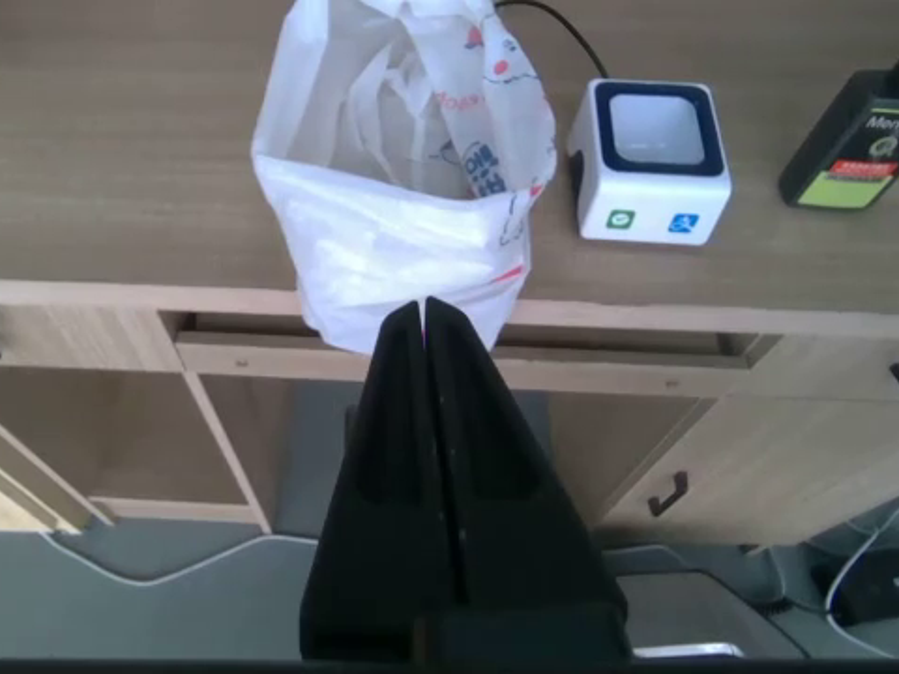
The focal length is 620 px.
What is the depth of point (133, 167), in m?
0.533
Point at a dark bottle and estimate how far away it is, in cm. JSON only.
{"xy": [892, 109], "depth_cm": 42.7}
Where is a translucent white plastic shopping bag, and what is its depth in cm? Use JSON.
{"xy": [405, 148], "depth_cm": 54.0}
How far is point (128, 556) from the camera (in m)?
1.080
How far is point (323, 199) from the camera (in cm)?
36.9
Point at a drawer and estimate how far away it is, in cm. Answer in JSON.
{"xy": [88, 337], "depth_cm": 54.7}
